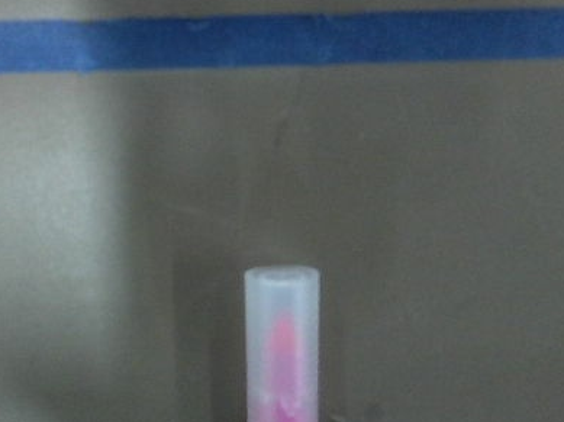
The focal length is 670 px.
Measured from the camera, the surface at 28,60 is 13.4cm away.
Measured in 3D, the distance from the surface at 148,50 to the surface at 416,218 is 6.7cm.
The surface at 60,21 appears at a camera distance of 13.3cm.
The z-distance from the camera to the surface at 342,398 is 15.5cm.
